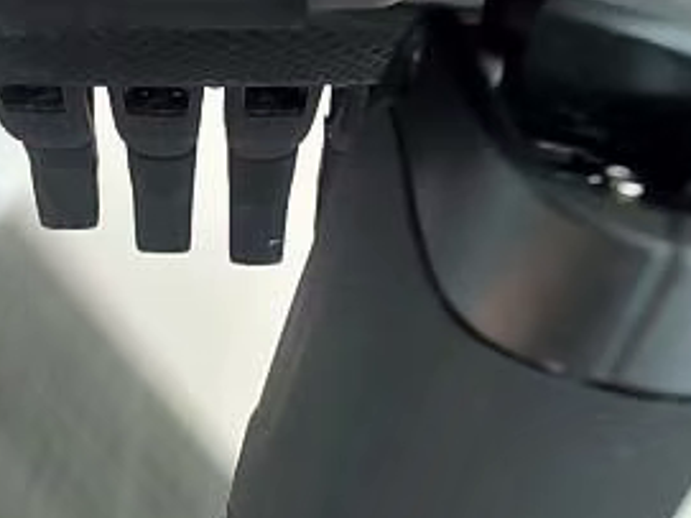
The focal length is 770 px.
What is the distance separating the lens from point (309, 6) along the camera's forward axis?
60 millimetres

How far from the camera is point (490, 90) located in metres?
0.060

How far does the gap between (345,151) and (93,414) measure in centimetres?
65.7

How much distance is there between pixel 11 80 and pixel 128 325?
2.008ft

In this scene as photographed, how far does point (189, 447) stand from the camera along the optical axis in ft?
2.239

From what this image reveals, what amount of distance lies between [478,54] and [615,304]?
0.83 inches

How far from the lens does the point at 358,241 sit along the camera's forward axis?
66 mm

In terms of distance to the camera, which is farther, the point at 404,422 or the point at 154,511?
the point at 154,511

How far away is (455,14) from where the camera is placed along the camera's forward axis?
0.207 feet

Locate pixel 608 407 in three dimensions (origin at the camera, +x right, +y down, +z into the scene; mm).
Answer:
(20, 11, 63)

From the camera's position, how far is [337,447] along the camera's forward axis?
2.89 inches

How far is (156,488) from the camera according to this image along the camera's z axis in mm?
659

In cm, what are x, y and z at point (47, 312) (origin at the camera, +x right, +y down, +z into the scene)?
(-27.8, 5.2, 69.1)

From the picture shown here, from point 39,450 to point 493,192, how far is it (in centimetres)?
66.5

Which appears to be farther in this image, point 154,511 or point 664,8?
point 154,511

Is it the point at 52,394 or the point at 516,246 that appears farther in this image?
the point at 52,394

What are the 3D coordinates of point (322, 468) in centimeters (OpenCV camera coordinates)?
(-0.2, 2.0, 7.6)

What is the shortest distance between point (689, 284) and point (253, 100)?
2.79 inches

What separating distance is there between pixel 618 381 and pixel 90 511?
2.141ft

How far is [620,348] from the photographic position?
0.196 ft

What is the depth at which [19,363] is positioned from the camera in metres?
0.664
